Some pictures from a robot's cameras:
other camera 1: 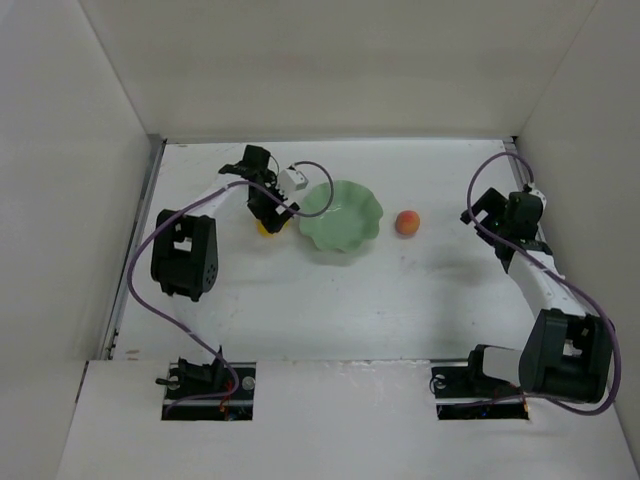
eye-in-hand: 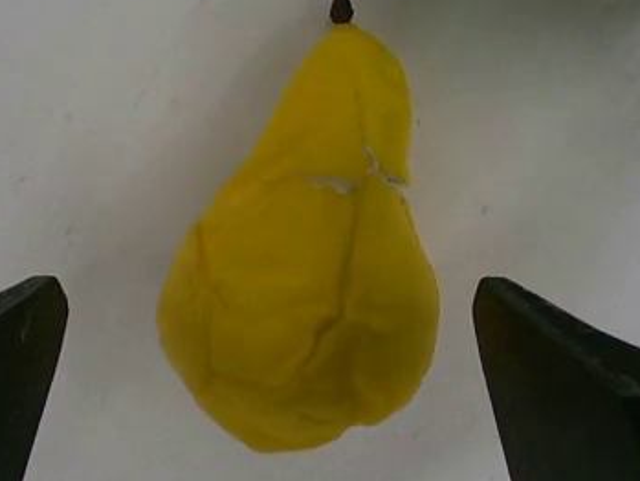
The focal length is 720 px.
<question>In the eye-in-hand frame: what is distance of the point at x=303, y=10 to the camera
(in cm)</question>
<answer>around 16.2 centimetres</answer>
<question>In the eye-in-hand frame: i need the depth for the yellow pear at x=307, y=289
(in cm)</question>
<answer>around 13.1 centimetres</answer>
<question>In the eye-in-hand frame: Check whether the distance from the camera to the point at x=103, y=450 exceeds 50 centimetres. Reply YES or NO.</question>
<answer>NO</answer>
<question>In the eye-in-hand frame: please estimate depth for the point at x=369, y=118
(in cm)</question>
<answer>around 13.9 centimetres</answer>
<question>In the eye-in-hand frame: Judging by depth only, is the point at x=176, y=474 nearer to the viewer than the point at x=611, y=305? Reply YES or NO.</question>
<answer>NO</answer>
